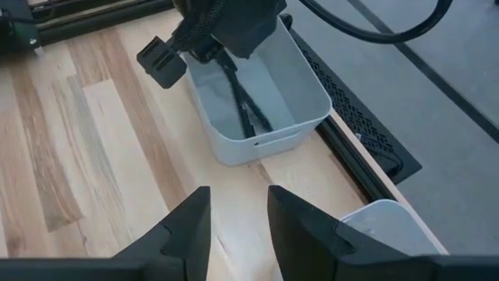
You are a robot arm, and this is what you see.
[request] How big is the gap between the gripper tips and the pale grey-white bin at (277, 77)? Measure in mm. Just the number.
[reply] 351
